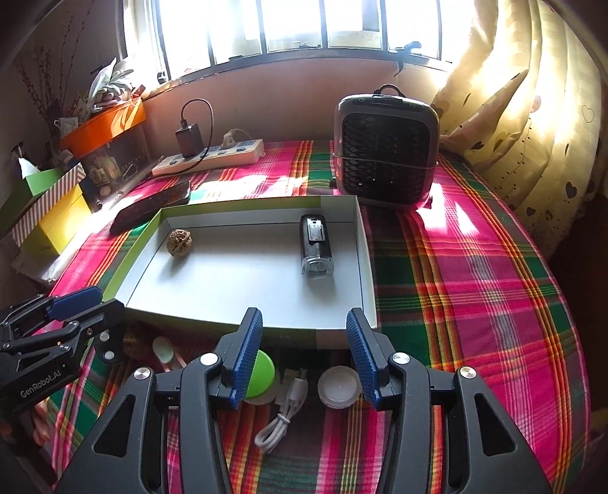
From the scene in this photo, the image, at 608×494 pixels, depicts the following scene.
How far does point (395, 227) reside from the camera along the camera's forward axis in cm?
24.2

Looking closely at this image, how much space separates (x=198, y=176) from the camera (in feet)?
1.31

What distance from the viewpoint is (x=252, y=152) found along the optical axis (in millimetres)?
389

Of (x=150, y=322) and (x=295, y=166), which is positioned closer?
(x=150, y=322)

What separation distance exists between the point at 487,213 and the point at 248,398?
35.7 centimetres

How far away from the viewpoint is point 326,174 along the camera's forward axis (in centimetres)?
34.6

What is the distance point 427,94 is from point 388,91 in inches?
3.82

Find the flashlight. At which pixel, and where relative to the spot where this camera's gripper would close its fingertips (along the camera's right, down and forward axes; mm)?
(316, 245), offset (11, -44, 71)

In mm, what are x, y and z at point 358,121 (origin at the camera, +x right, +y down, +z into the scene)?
(57, -135, 204)

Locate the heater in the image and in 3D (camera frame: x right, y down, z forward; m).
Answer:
[385,152], at (0.086, -0.105, 0.214)

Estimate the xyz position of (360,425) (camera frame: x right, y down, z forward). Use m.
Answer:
(0.037, 0.108, 0.117)

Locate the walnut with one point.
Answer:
[179,244]

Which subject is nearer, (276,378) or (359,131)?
(276,378)

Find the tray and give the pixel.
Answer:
(364, 266)

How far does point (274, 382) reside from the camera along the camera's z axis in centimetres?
13.9

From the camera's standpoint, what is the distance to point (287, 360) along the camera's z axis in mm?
154

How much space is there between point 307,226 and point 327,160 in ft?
0.72

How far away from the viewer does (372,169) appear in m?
0.23

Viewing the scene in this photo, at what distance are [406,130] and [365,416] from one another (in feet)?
0.80

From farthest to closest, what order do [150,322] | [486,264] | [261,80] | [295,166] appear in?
[261,80] > [295,166] > [486,264] > [150,322]

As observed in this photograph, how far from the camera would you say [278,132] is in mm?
508
